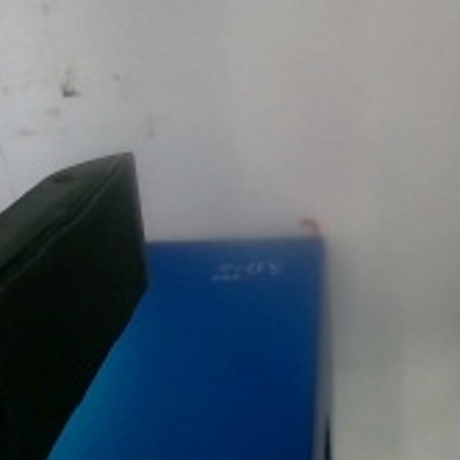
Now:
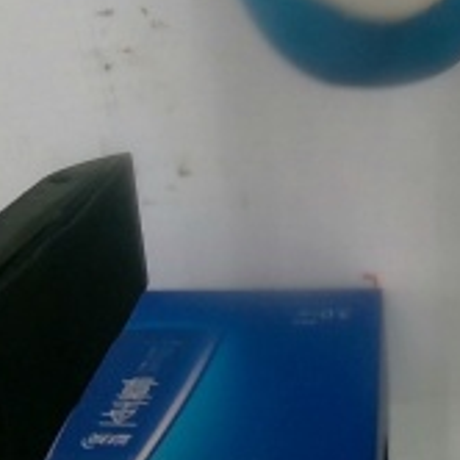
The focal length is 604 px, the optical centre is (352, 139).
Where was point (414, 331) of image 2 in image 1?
[363, 286]
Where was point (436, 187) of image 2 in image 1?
[390, 109]
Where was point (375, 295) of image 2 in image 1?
[315, 246]
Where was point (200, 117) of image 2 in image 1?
[87, 19]
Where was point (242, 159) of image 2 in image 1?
[145, 74]
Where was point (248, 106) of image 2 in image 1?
[149, 4]
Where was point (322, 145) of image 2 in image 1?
[247, 55]
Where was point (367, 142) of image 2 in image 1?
[304, 52]
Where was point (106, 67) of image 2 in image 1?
out of view
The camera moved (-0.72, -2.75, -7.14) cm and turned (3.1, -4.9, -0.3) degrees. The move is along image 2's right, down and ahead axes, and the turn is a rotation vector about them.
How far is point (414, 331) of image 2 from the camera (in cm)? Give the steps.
Match in image 1: (363, 286)
Lens distortion: small
With the camera's turn undone = (363, 286) rotated by (-3.1, 4.9, 0.3) degrees = (415, 322)
Parallax in y = 322 − 331 = -9 px, too small to triangulate
Depth by eye ≈ 39.9 cm
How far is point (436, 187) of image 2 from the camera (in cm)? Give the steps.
Match in image 1: (390, 109)
Lens distortion: small
With the camera's turn undone = (390, 109) rotated by (-3.1, 4.9, 0.3) degrees = (442, 142)
Parallax in y = 142 − 187 = -45 px
Pixels from centre = 142 − 139 = 3 px
Depth = (focal length × move down − pixels from centre × move ahead) / parallax = (604 × (-2.75) − 3 × (-7.14)) / (-45) = (-1661 − (-21.42)) / (-45) = -1639.58 / (-45) = 36.4 cm
